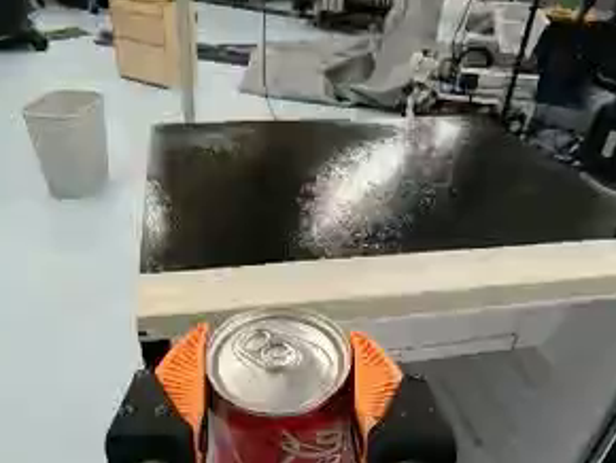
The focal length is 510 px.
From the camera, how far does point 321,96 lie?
3.55 m

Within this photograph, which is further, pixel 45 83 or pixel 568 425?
pixel 45 83

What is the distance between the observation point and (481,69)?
97.75 inches

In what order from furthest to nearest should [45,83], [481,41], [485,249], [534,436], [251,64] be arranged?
[251,64]
[45,83]
[481,41]
[534,436]
[485,249]

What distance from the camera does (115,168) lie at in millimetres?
2479

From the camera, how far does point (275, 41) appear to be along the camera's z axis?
5.00 m

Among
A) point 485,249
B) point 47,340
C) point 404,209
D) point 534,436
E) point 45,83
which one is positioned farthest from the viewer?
point 45,83

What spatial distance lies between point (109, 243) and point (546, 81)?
2.46 m

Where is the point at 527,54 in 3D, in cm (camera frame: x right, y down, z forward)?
(99.5, -79.6, 240.9)

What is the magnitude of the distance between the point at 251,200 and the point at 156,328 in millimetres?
192

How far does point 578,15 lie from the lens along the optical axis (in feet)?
8.03

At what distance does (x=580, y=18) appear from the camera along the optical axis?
8.026 feet

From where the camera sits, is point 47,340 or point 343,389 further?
point 47,340

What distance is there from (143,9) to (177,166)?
3255 mm

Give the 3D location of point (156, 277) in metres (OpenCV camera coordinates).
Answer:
(-0.118, 0.037, 0.388)

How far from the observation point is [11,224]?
197.6 centimetres

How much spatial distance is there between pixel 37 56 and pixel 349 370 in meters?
5.06

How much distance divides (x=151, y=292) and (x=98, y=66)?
4.35 m

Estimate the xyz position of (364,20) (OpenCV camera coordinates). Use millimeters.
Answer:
(619, -2333, 5874)

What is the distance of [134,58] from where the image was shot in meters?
3.72

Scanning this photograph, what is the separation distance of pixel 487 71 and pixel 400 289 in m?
2.33

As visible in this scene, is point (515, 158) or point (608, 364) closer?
point (608, 364)

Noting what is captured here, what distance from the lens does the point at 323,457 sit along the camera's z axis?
0.19 meters
